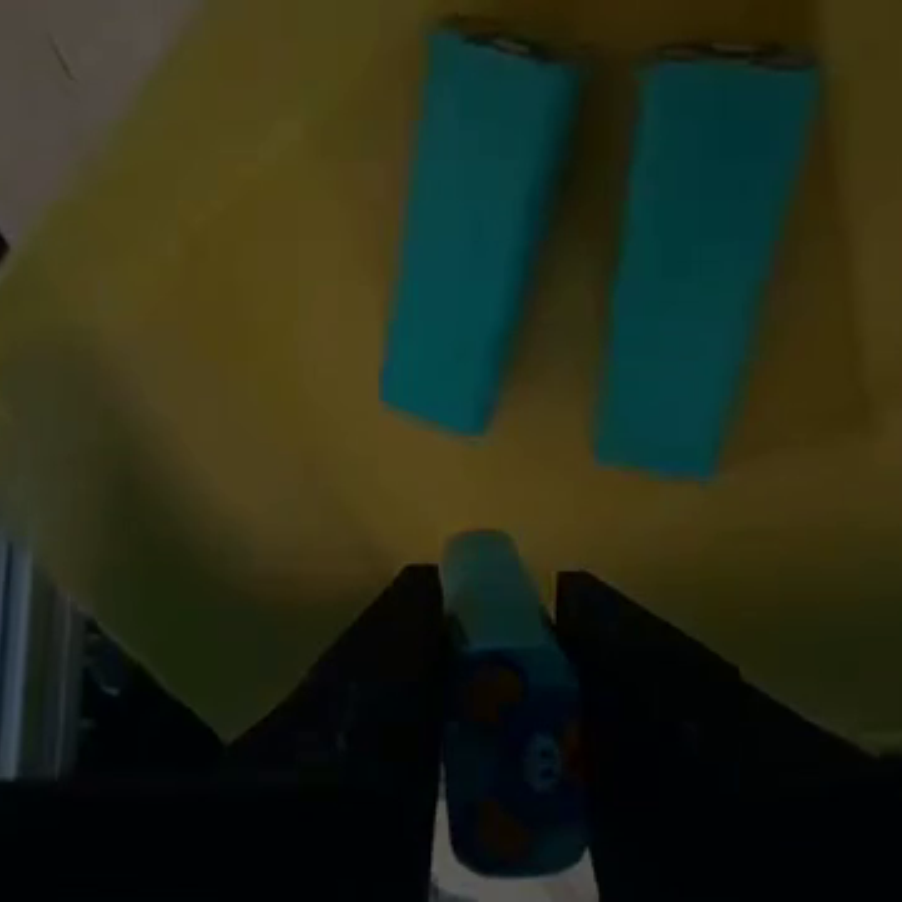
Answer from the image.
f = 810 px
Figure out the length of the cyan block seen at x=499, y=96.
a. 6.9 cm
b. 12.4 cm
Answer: a
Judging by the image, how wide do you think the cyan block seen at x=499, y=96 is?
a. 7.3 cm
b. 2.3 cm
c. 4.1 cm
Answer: b
